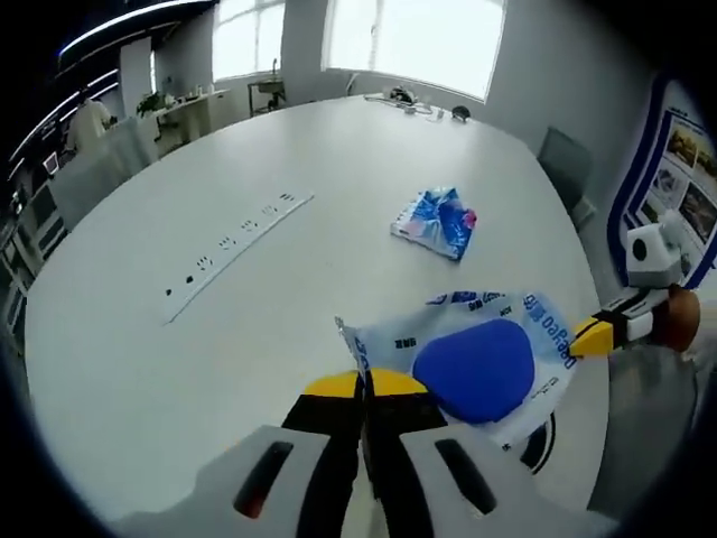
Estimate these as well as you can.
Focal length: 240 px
Camera distance of the wipes pack at [476, 364]? Tell me briefly. That's 13.5 centimetres.
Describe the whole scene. A gripper with yellow tips reaches over a large white table in a bright room with windows. Packets and a strip of sockets are on the table, and a second gripper comes in from the right. Desks and a person are in the background on the left.
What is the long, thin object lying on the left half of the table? A white power strip
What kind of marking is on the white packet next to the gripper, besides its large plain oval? Printed lettering
Is the white table at [168, 336] out past 9.5 centimetres from the camera? Reply YES or NO. YES
From where this photo was taken, how far away is the small blue packet at [437, 221]? Tell me briefly. Somewhere near 28.1 centimetres.
